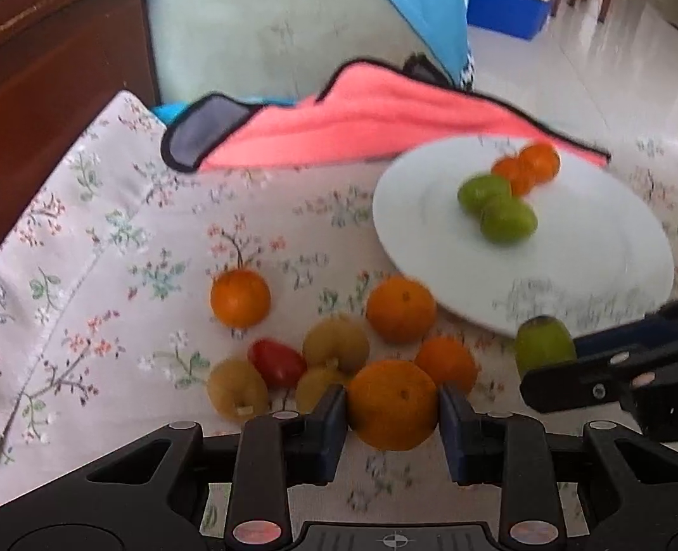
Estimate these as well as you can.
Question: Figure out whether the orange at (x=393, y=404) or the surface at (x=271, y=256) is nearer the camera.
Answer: The orange at (x=393, y=404).

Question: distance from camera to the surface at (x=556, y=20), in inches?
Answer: 73 in.

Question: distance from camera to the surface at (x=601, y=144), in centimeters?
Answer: 39 cm.

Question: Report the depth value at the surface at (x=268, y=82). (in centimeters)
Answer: 45 cm.

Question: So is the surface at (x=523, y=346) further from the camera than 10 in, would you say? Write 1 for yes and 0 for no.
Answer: 0

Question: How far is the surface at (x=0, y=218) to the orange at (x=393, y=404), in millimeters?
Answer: 273 mm.

